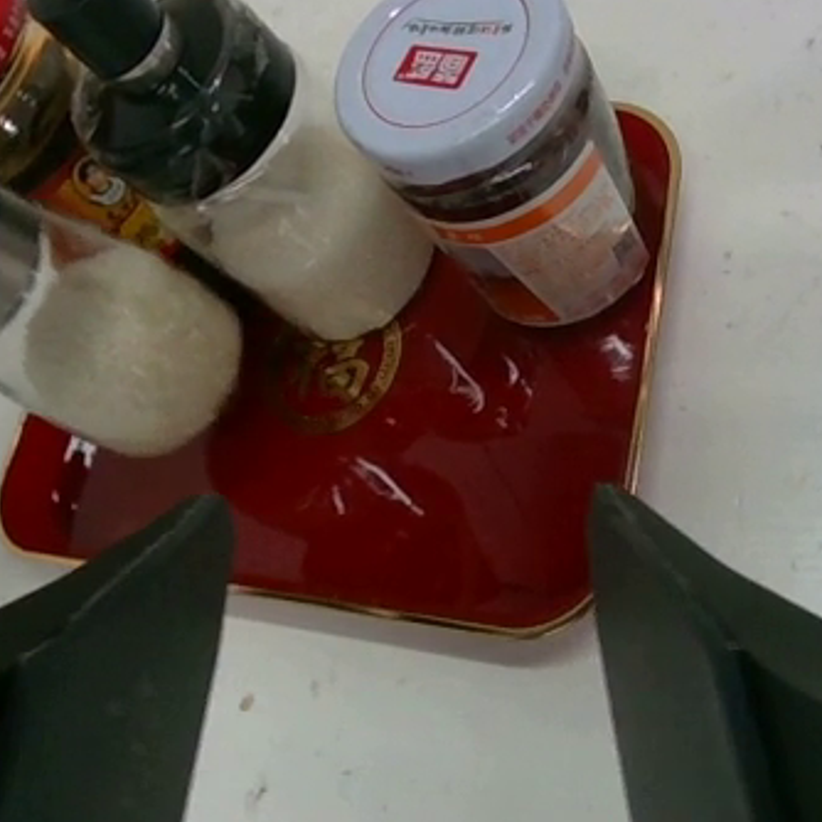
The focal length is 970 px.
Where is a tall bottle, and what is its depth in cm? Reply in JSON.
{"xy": [198, 107], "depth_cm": 24.4}
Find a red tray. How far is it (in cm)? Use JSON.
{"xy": [404, 468], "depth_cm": 30.5}
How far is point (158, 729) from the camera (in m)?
0.113
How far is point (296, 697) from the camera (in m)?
0.292
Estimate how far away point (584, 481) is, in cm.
27.8
